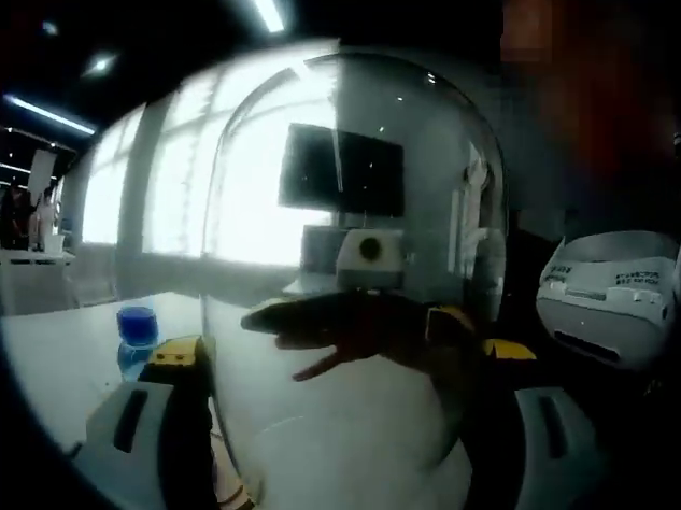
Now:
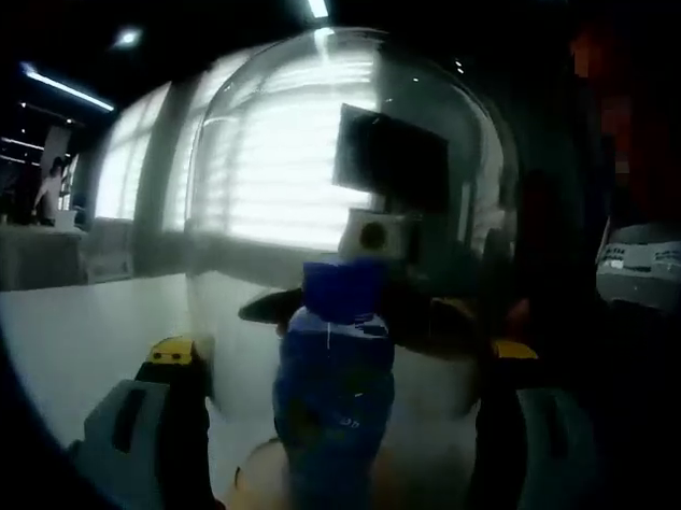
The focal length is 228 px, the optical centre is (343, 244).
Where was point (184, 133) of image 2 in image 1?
[157, 155]
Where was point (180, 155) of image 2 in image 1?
[154, 177]
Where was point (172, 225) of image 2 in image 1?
[151, 247]
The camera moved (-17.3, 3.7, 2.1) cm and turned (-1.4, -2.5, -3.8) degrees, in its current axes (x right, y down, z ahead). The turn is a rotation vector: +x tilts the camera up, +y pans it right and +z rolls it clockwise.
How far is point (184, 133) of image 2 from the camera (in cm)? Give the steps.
Same point in image 1: (157, 155)
Lens distortion: too large to triangulate
Estimated depth ~ 156.2 cm
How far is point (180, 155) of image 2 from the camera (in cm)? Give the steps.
Same point in image 1: (154, 177)
Lens distortion: too large to triangulate
Estimated depth ~ 155.3 cm
